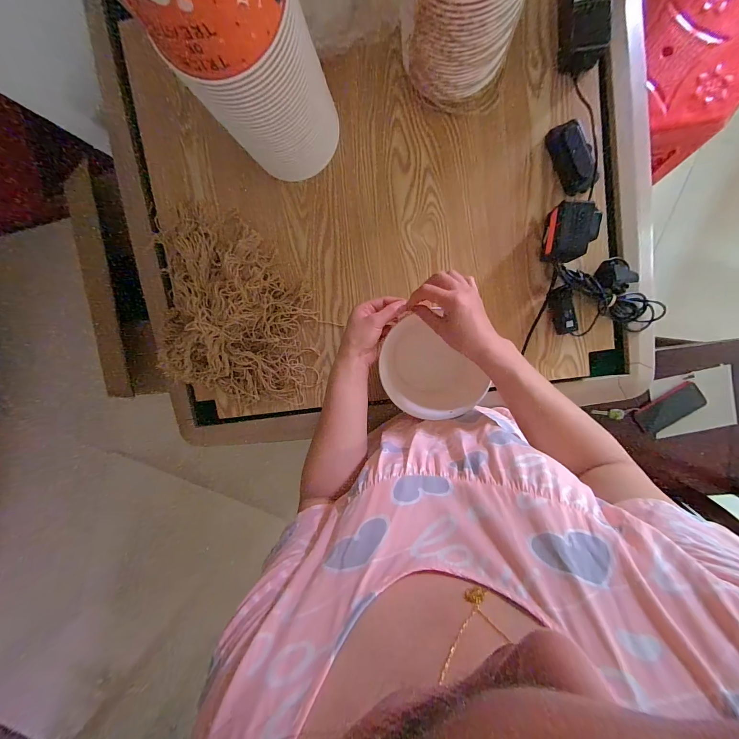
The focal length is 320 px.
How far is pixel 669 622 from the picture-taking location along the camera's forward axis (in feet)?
0.619

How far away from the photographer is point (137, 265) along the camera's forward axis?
662mm

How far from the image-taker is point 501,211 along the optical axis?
55.3 cm

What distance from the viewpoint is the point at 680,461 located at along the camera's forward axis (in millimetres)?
889

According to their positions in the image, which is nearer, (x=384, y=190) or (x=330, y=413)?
(x=330, y=413)

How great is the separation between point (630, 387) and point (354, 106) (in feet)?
2.250

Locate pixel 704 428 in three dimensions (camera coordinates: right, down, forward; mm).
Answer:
(903, 158, 869)

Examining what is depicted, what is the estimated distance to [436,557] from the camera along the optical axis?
257 millimetres

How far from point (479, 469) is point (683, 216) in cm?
155.4

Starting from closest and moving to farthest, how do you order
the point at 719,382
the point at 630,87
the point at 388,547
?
the point at 388,547
the point at 630,87
the point at 719,382

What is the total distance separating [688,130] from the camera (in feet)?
2.310

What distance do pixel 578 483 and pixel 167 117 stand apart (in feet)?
2.803

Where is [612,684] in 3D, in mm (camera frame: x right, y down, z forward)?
(129, 167, 171)

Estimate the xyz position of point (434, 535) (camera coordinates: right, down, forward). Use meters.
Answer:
(0.056, 0.142, 0.275)

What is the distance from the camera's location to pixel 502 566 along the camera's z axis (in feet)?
0.789

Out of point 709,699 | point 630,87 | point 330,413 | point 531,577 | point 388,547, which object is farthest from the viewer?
point 630,87

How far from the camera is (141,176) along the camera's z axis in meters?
0.635

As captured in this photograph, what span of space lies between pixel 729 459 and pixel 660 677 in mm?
1070

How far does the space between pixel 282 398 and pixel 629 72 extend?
80.3cm

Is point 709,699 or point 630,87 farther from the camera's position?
point 630,87

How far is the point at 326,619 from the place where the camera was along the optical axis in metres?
0.231

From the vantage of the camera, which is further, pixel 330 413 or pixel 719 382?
pixel 719 382

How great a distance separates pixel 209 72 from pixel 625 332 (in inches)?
27.19
